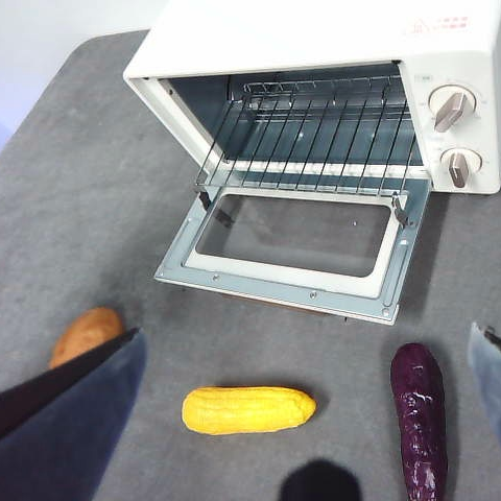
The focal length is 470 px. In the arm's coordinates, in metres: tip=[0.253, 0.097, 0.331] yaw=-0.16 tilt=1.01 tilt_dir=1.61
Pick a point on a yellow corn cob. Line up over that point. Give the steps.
Yellow corn cob: at (254, 409)
Going straight down, the gripper lands at: (424, 491)
Error right in the picture: about -0.144 m
Error up in the picture: about 0.071 m
Picture right, in the arm's axes = (cos(yaw), sin(yaw)) = (cos(-0.16), sin(-0.16)) = (0.987, -0.159)
Picture up, in the arm's axes = (-sin(yaw), cos(yaw)) = (0.159, 0.987)
Move = error right * picture right + error up * picture up = -0.144 * (0.987, -0.159) + 0.071 * (0.159, 0.987) = (-0.131, 0.093) m
Target = tip + move = (0.253, 0.097) + (-0.131, 0.093) = (0.122, 0.190) m
Length of the move = sqrt((-0.131)^2 + 0.093^2) = 0.161 m
Lined up before the move (within 0.02 m)? 0.161 >= 0.02, so no
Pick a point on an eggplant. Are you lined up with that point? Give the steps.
Eggplant: at (415, 375)
Going straight down, the gripper lands at: (424, 491)
Error right in the picture: about 0.006 m
Error up in the picture: about 0.085 m
Picture right, in the arm's axes = (cos(yaw), sin(yaw)) = (cos(-0.16), sin(-0.16)) = (0.987, -0.159)
Picture up, in the arm's axes = (-sin(yaw), cos(yaw)) = (0.159, 0.987)
Move = error right * picture right + error up * picture up = 0.006 * (0.987, -0.159) + 0.085 * (0.159, 0.987) = (0.019, 0.083) m
Target = tip + move = (0.253, 0.097) + (0.019, 0.083) = (0.272, 0.180) m
Length of the move = sqrt(0.019^2 + 0.083^2) = 0.085 m
Lined up (within 0.02 m)? 0.085 >= 0.02, so no
